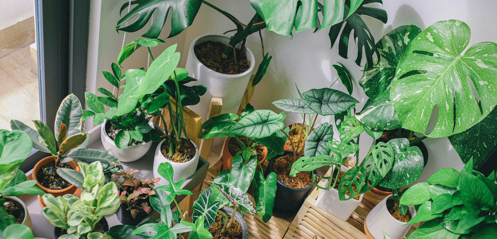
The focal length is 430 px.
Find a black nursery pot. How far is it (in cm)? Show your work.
Position in the image: (287, 194)
Edge pixels: (278, 154), (292, 214)
Apparent size = √((292 − 278)² + (214 − 154)²) = 62 px
Physical size ≈ 17.5 cm
Depth = focal length × physical size ÷ apparent size = 430 × 17.5 ÷ 62 = 121.4 cm
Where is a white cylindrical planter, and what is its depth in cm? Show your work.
Position in the image: (219, 79)
Edge pixels: (205, 35), (228, 112)
Apparent size = √((228 − 205)² + (112 − 35)²) = 80 px
Physical size ≈ 21.2 cm
Depth = focal length × physical size ÷ apparent size = 430 × 21.2 ÷ 80 = 114.0 cm
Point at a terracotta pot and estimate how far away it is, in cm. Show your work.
Position in the image: (230, 157)
Edge pixels: (221, 156), (267, 156)
Apparent size = 267 − 221 = 46 px
Physical size ≈ 13.3 cm
Depth = focal length × physical size ÷ apparent size = 430 × 13.3 ÷ 46 = 124.3 cm
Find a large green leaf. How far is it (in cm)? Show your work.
Position in the image: (387, 62)
Edge pixels: (368, 100), (405, 25)
Apparent size = √((405 − 368)² + (100 − 25)²) = 84 px
Physical size ≈ 20.5 cm
Depth = focal length × physical size ÷ apparent size = 430 × 20.5 ÷ 84 = 104.9 cm
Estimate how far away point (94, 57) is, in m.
1.091
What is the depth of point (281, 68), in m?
1.327
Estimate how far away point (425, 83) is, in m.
0.881
